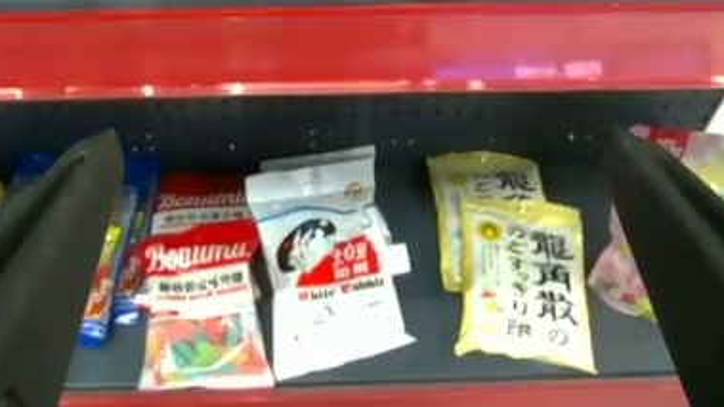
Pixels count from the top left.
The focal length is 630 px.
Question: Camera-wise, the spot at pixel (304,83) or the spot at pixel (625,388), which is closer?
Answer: the spot at pixel (304,83)

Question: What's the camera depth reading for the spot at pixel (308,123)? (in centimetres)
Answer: approximately 72.8 centimeters

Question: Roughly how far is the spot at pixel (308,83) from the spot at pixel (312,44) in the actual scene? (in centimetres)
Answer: approximately 1.8 centimeters

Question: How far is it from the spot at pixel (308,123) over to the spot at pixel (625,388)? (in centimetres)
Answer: approximately 42.4 centimeters

